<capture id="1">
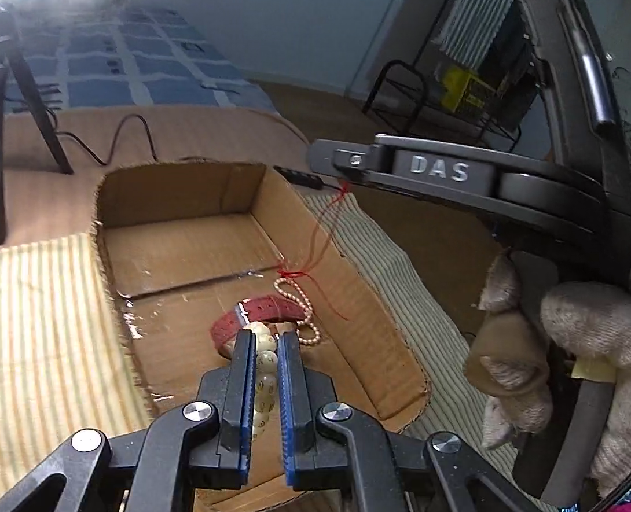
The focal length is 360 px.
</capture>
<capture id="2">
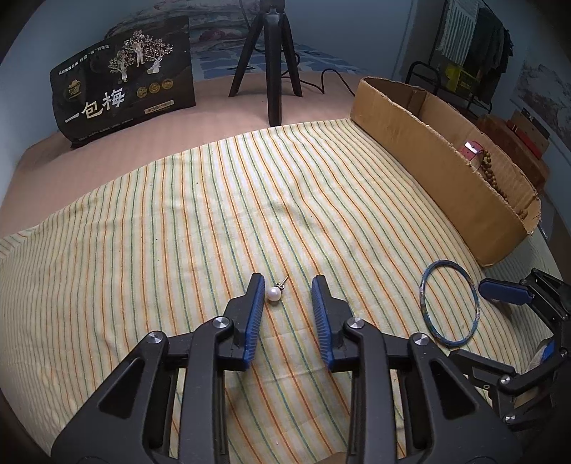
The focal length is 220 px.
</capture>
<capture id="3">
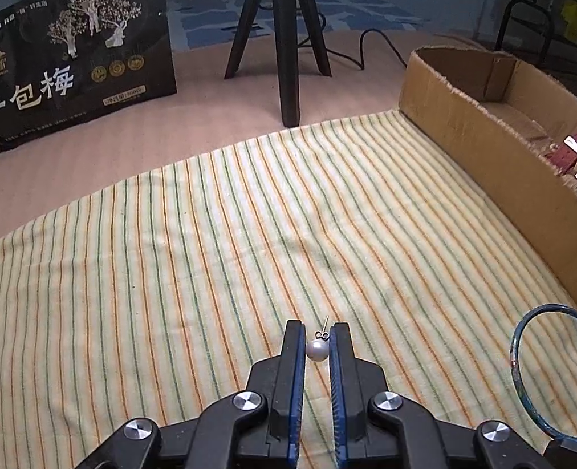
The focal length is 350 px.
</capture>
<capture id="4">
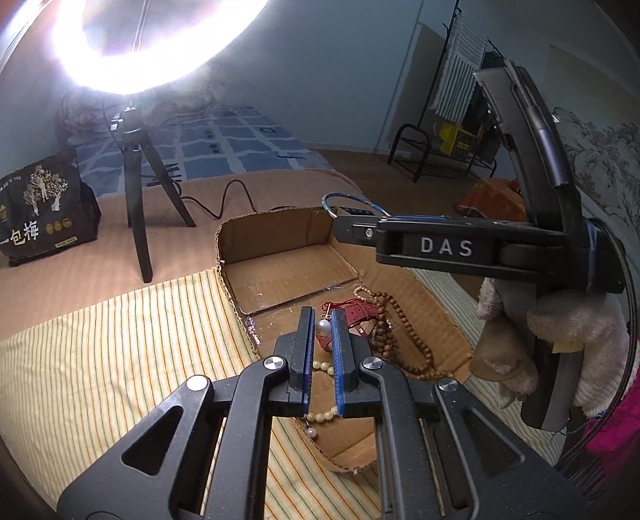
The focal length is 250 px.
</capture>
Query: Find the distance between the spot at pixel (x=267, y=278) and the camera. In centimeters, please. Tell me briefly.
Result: Depth: 28.1 cm.
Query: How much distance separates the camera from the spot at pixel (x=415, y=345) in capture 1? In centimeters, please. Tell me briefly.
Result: 34.6 cm.
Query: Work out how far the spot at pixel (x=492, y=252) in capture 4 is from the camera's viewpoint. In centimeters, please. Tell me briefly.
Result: 7.4 cm.
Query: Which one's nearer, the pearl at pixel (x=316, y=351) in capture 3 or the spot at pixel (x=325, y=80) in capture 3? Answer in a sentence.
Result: The closer one is the pearl at pixel (x=316, y=351) in capture 3.
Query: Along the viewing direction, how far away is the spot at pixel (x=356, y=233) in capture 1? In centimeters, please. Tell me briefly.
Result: Roughly 42.6 cm.
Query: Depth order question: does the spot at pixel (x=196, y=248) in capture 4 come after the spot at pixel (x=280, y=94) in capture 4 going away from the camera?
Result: no
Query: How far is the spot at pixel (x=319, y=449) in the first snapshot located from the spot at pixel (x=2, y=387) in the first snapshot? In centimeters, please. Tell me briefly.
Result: About 22.0 cm apart.
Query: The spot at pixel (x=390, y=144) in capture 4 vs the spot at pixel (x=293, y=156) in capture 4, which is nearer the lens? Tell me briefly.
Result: Looks like the spot at pixel (x=293, y=156) in capture 4.
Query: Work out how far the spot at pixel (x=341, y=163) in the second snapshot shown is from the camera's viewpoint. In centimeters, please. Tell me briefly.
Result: Maybe 20.3 cm.
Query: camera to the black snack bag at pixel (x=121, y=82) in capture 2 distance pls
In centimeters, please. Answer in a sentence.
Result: It's roughly 19.3 cm from the lens.
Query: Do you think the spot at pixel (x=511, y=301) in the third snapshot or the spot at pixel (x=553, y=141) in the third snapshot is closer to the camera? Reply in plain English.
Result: Looks like the spot at pixel (x=511, y=301) in the third snapshot.
